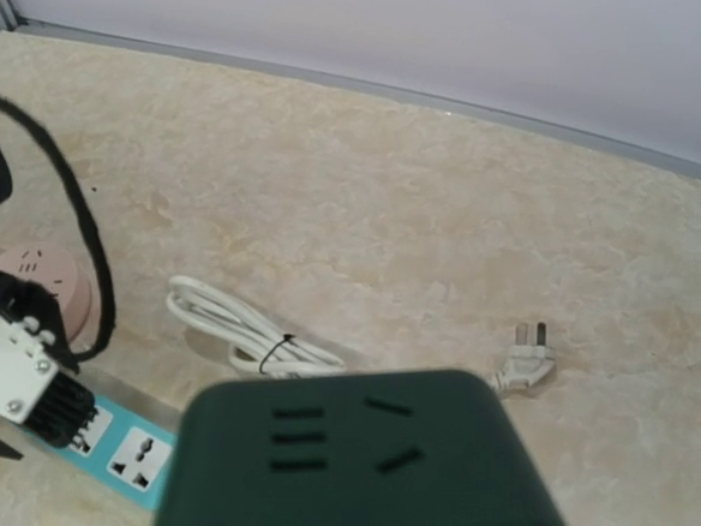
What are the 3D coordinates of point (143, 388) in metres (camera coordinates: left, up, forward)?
(0.151, -0.092, 0.430)

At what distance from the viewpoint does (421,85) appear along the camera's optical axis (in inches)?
24.58

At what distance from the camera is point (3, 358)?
295 millimetres

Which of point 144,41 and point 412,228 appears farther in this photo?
point 144,41

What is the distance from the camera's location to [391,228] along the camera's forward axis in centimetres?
50.3

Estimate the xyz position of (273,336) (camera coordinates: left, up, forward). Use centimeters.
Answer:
(5.7, -5.4, 44.4)

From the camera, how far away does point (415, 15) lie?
1.838 ft

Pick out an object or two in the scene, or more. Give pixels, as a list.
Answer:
- white cord plug [523, 363]

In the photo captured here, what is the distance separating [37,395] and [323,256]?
25.6cm

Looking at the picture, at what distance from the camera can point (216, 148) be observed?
0.578 meters

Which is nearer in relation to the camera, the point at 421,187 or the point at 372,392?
the point at 372,392

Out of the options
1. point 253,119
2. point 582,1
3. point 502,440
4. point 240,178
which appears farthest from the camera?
point 253,119

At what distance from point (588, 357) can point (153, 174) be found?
1.361ft

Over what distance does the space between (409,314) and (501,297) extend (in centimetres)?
7.1

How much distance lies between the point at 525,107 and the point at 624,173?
0.124 meters

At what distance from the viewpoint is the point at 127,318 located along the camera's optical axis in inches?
18.42

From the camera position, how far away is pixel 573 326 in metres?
0.437

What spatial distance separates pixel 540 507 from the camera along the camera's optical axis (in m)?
0.072
